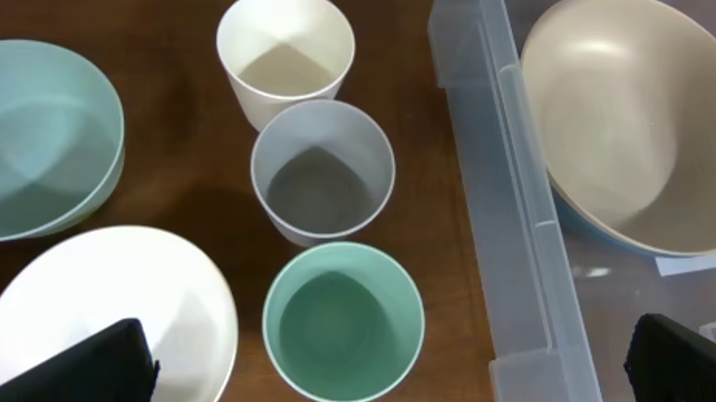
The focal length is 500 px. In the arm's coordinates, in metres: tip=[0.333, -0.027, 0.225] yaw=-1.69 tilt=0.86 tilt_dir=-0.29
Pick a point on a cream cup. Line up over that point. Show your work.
Cream cup: at (286, 50)
Where the gripper would land: (319, 362)
Error right in the picture ~ -0.038 m
Error up in the picture ~ 0.201 m
Picture right, in the arm's axes = (cos(yaw), sin(yaw)) = (cos(-1.69), sin(-1.69)) = (-0.119, -0.993)
Picture up, in the arm's axes = (-sin(yaw), cos(yaw)) = (0.993, -0.119)
Move = error right * picture right + error up * picture up = -0.038 * (-0.119, -0.993) + 0.201 * (0.993, -0.119) = (0.204, 0.014) m
New position = tip + move = (0.333, -0.027) + (0.204, 0.014) = (0.537, -0.013) m
Length of the move = sqrt(0.204**2 + 0.014**2) = 0.204 m
Lined up before the move (within 0.02 m)? 0.204 >= 0.02, so no
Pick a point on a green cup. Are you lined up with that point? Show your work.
Green cup: at (344, 320)
Where the gripper would land: (319, 362)
Error right in the picture ~ 0.013 m
Error up in the picture ~ 0.025 m
Picture right, in the arm's axes = (cos(yaw), sin(yaw)) = (cos(-1.69), sin(-1.69)) = (-0.119, -0.993)
Picture up, in the arm's axes = (-sin(yaw), cos(yaw)) = (0.993, -0.119)
Move = error right * picture right + error up * picture up = 0.013 * (-0.119, -0.993) + 0.025 * (0.993, -0.119) = (0.023, -0.016) m
New position = tip + move = (0.333, -0.027) + (0.023, -0.016) = (0.356, -0.043) m
Length of the move = sqrt(0.023**2 + (-0.016)**2) = 0.028 m
Lined up (within 0.02 m)? 0.028 >= 0.02, so no
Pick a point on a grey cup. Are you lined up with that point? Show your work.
Grey cup: at (323, 173)
Where the gripper would land: (319, 362)
Error right in the picture ~ -0.005 m
Error up in the picture ~ 0.121 m
Picture right, in the arm's axes = (cos(yaw), sin(yaw)) = (cos(-1.69), sin(-1.69)) = (-0.119, -0.993)
Picture up, in the arm's axes = (-sin(yaw), cos(yaw)) = (0.993, -0.119)
Move = error right * picture right + error up * picture up = -0.005 * (-0.119, -0.993) + 0.121 * (0.993, -0.119) = (0.121, -0.009) m
New position = tip + move = (0.333, -0.027) + (0.121, -0.009) = (0.454, -0.036) m
Length of the move = sqrt(0.121**2 + (-0.009)**2) = 0.121 m
Lined up (within 0.02 m)? 0.121 >= 0.02, so no
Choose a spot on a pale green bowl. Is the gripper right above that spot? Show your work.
Pale green bowl: at (0, 133)
Where the gripper would land: (319, 362)
Error right in the picture ~ -0.209 m
Error up in the picture ~ 0.130 m
Picture right, in the arm's axes = (cos(yaw), sin(yaw)) = (cos(-1.69), sin(-1.69)) = (-0.119, -0.993)
Picture up, in the arm's axes = (-sin(yaw), cos(yaw)) = (0.993, -0.119)
Move = error right * picture right + error up * picture up = -0.209 * (-0.119, -0.993) + 0.130 * (0.993, -0.119) = (0.154, 0.192) m
New position = tip + move = (0.333, -0.027) + (0.154, 0.192) = (0.487, 0.165) m
Length of the move = sqrt(0.154**2 + 0.192**2) = 0.246 m
Lined up (within 0.02 m)? 0.246 >= 0.02, so no
